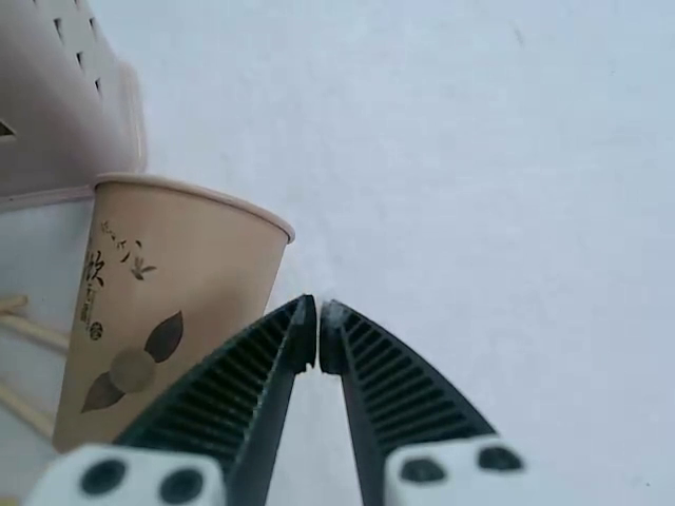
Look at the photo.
The spot at pixel column 24, row 284 or the spot at pixel column 25, row 114, farther from camera? Tell me briefly. The spot at pixel column 24, row 284 is further.
The spot at pixel column 80, row 486 or the spot at pixel column 520, row 382, farther from camera? Tell me briefly. The spot at pixel column 520, row 382 is further.
The spot at pixel column 341, row 290 or the spot at pixel column 199, row 306, farther from camera? Tell me briefly. The spot at pixel column 341, row 290 is further.
Q: distance between the spot at pixel column 25, row 114 and the spot at pixel column 520, row 382? Tell me briefly. 21.3 centimeters or so.
Please give distance of the spot at pixel column 199, row 306 from the spot at pixel column 24, row 284. Tell me briefly. It's about 10.7 centimeters.
Find the distance between the spot at pixel column 441, row 363 and the camera. Tell me briefly. The spot at pixel column 441, row 363 sits about 21.0 centimeters away.
So how far is the spot at pixel column 441, row 363 from the spot at pixel column 341, row 290? Tell me briefly. About 5.4 centimeters.
